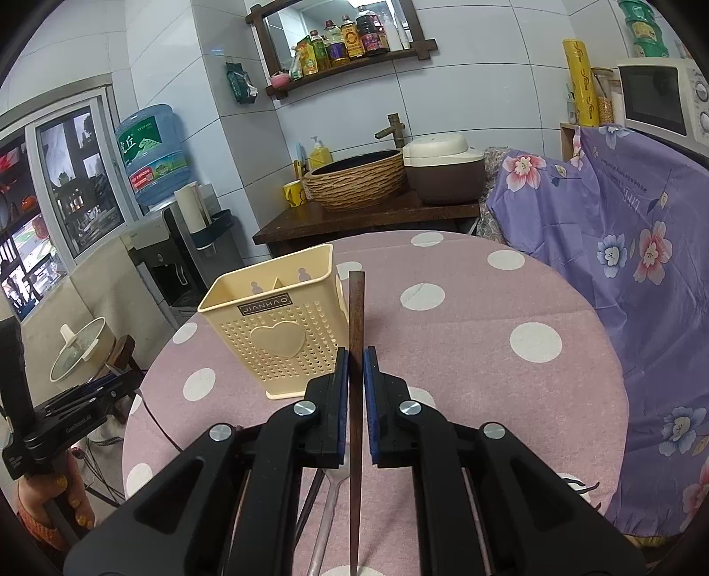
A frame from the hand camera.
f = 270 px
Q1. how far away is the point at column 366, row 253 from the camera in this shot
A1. 58.3 centimeters.

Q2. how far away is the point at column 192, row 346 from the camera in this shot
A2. 45.4 centimeters.

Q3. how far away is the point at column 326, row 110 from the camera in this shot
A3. 102.1 centimeters.

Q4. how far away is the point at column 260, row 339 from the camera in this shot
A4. 25.5 centimeters.

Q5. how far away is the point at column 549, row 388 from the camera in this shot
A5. 22.0 centimeters.

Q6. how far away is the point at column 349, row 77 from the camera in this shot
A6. 91.0 centimeters.

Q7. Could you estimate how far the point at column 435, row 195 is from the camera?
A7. 69.3 centimeters.

